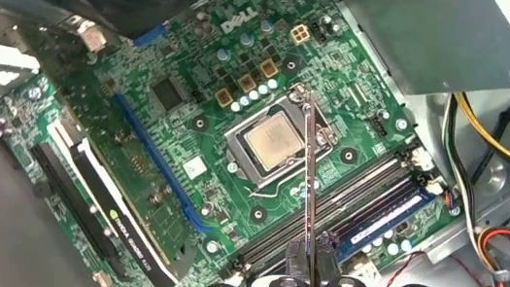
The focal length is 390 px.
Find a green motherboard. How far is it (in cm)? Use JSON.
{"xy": [187, 111], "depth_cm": 26.8}
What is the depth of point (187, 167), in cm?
26.8
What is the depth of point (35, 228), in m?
0.25
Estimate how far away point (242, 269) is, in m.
0.26
